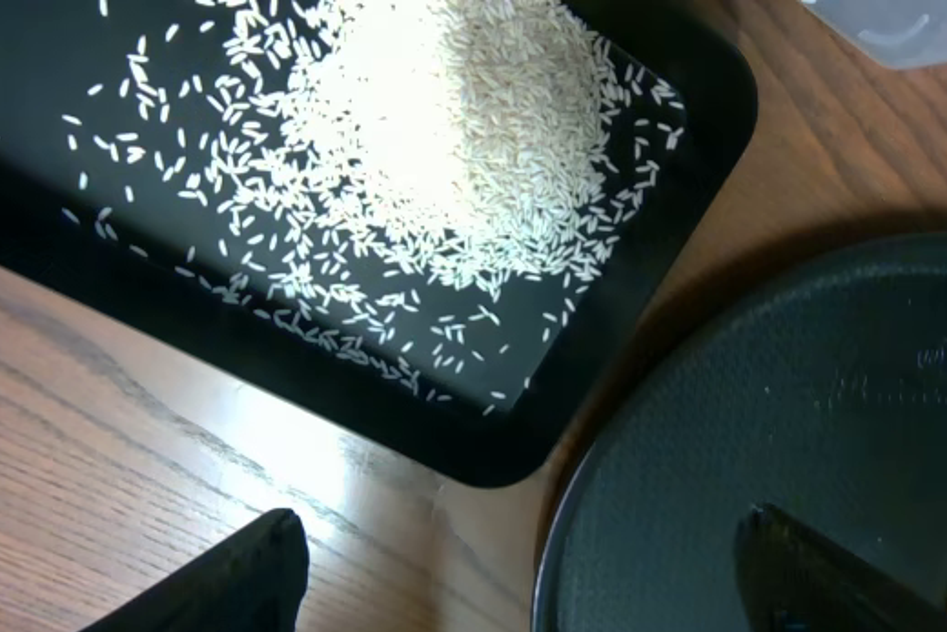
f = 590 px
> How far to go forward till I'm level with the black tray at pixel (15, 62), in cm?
Around 15.6 cm forward.
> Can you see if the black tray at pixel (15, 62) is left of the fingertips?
yes
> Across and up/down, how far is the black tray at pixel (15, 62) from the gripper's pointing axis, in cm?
It's 17.9 cm left and 6.6 cm up in the gripper's frame.
